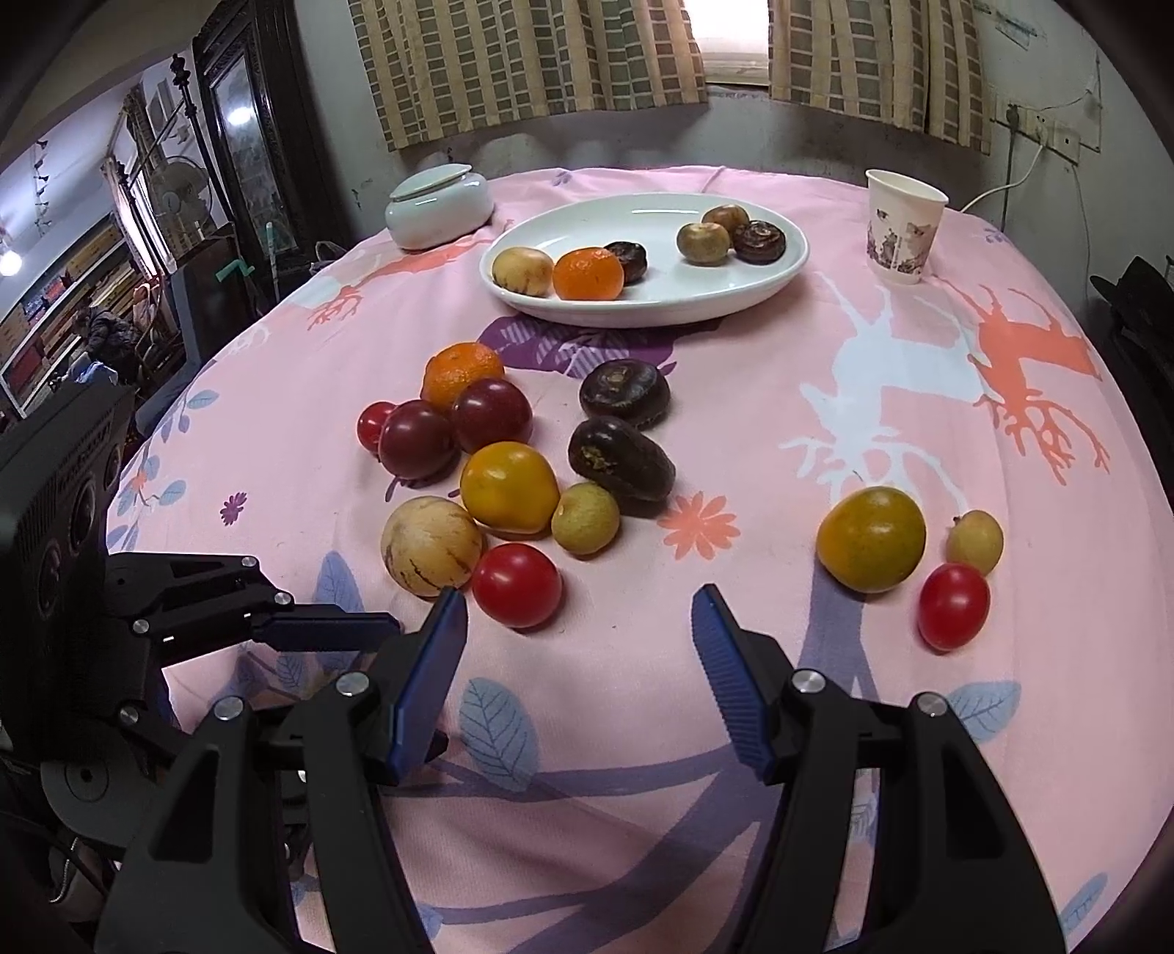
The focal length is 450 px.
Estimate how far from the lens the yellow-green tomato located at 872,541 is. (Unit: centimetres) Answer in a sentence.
The camera sees the yellow-green tomato located at 872,541 at a depth of 13 centimetres.
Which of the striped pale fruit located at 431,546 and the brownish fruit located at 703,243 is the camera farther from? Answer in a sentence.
Of the striped pale fruit located at 431,546 and the brownish fruit located at 703,243, the one with the larger depth is the brownish fruit.
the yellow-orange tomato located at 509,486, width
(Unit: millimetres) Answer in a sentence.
The yellow-orange tomato located at 509,486 is approximately 41 millimetres in width.
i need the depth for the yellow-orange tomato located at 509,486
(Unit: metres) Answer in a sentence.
Seen from the camera, the yellow-orange tomato located at 509,486 lies at a depth of 0.17 metres.
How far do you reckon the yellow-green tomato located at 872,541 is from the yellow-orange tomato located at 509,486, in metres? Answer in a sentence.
The real-world distance between the yellow-green tomato located at 872,541 and the yellow-orange tomato located at 509,486 is approximately 0.13 metres.
